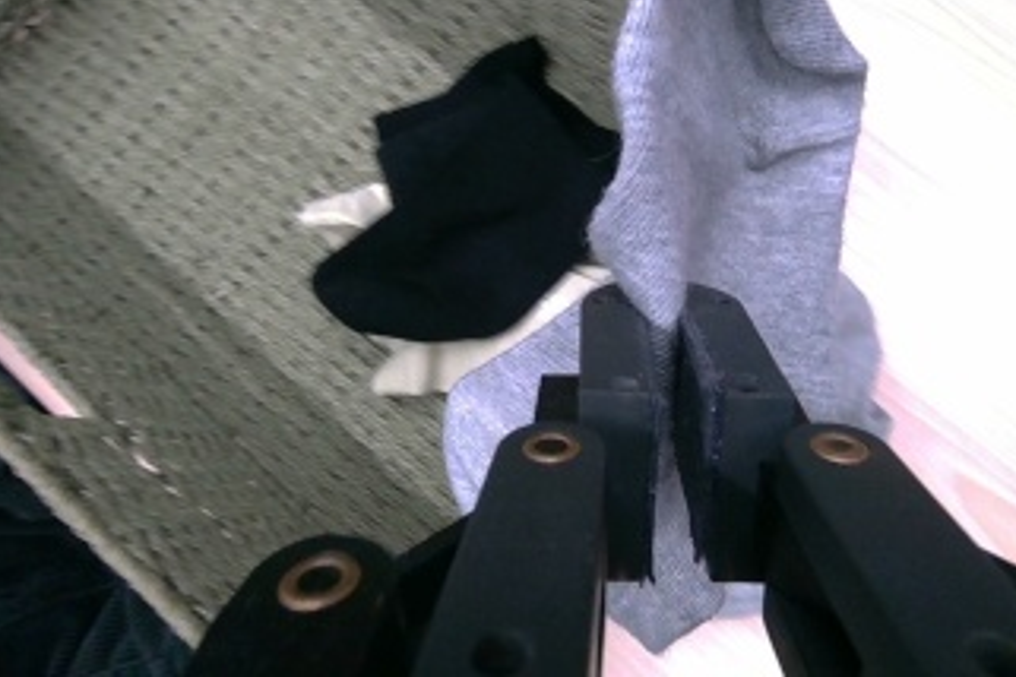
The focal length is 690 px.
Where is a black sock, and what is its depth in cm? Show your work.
Pixel: (463, 204)
Endpoints: (339, 321), (568, 103)
Span in the image = √((568 - 339)² + (321 - 103)²) = 316 px
Actual span ≈ 14.6 cm
Distance = focal length · actual span / span in the image = 690 · 14.6 / 316 = 31.9 cm
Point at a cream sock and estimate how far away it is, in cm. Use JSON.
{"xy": [422, 359], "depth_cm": 30.9}
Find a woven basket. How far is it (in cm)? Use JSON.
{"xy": [68, 61], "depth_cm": 36.6}
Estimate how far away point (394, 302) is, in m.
0.287
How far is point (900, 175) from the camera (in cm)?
32.3
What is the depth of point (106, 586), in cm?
35.5
